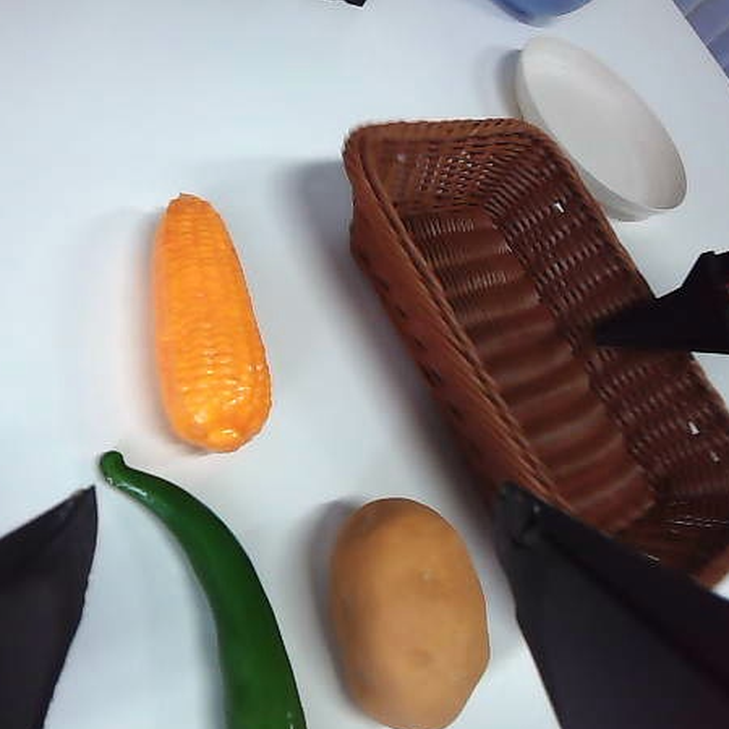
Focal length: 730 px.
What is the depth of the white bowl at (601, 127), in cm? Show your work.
True size ~ 20.0 cm
Opposite edges: (525, 46), (674, 208)
Size in pixels = sqrt((674 - 525)**2 + (208 - 46)**2) = 220 px
Distance from the camera = focal length * true size / size in pixels = 730 * 20.0 / 220 = 66.4 cm
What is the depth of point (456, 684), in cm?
28.2
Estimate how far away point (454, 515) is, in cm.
39.6
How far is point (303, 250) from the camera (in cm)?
44.0
